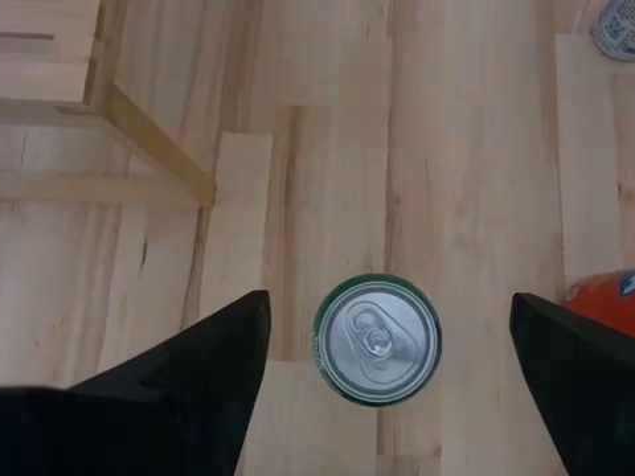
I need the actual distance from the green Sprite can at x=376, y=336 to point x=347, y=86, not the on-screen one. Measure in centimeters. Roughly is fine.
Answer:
23 cm
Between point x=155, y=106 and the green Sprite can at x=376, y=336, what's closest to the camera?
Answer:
the green Sprite can at x=376, y=336
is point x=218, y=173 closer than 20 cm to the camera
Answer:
no
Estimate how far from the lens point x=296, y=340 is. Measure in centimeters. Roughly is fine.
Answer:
32 cm
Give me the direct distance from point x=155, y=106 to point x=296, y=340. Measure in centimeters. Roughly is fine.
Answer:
22 cm
